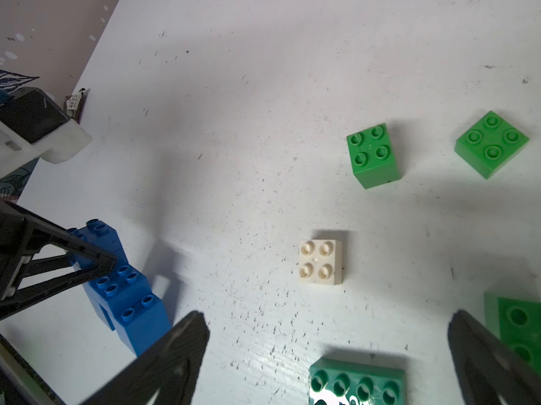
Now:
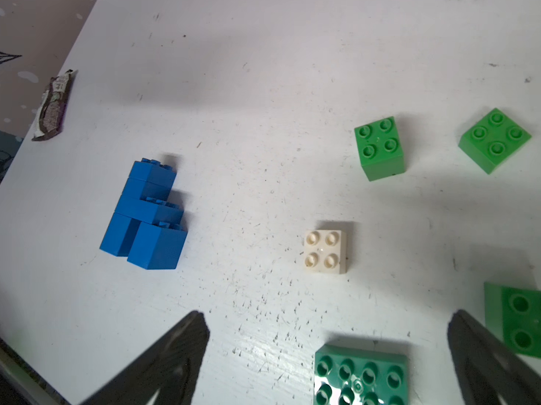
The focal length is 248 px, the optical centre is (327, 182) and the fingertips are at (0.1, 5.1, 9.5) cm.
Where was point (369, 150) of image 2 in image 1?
[361, 157]
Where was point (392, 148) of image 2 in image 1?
[383, 156]
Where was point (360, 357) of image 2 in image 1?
[355, 372]
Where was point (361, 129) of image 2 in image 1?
[352, 137]
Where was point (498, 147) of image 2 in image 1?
[494, 151]
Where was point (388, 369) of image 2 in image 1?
[384, 385]
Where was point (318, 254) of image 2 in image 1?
[313, 264]
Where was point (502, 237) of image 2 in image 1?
[502, 244]
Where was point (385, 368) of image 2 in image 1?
[381, 383]
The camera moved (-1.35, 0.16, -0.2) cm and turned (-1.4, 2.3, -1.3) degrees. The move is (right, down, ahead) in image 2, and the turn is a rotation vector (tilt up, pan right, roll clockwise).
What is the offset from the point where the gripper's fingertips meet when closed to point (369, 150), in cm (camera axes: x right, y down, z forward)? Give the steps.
In image 1: (361, 157)
Lens distortion: small
Corrected for the turn = (361, 157) rotated by (1.4, -2.3, 1.3) degrees = (352, 152)
Parallax in x = 352 - 369 = -17 px
Pixels from centre = 352 - 327 = 25 px
Depth = (focal length * move right - pixels from centre * move ahead) / parallax = (248 * (-1.35) - 25 * (-0.2)) / (-17) = (-334.8 - (-5)) / (-17) = -329.8 / (-17) = 19.4 cm
Right of the camera = (x - centre x) * depth / focal length = (369 - 327) * 19.4 / 248 = 3.3 cm
Down from the camera = (y - centre y) * depth / focal length = (150 - 182) * 19.4 / 248 = -2.5 cm
Offset = (right, down, depth) - fingertips = (3.3, -2.5, 19.4) - (0.1, 5.1, 9.5) = (3.2, -7.6, 9.9) cm
If I closed now, would that point be between the fingertips? no
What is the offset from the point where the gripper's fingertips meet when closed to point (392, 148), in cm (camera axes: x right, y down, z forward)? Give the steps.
In image 1: (383, 156)
Lens distortion: small
Corrected for the turn = (383, 156) rotated by (1.4, -2.3, 1.3) degrees = (373, 151)
Parallax in x = 373 - 392 = -19 px
Pixels from centre = 373 - 327 = 46 px
Depth = (focal length * move right - pixels from centre * move ahead) / parallax = (248 * (-1.35) - 46 * (-0.2)) / (-19) = (-334.8 - (-9.2)) / (-19) = -325.6 / (-19) = 17.1 cm
Right of the camera ≈ 4.5 cm
Down from the camera ≈ -2.2 cm
Offset = (right, down, depth) - fingertips = (4.5, -2.2, 17.1) - (0.1, 5.1, 9.5) = (4.4, -7.3, 7.6) cm
If I closed now, would that point be between the fingertips? no
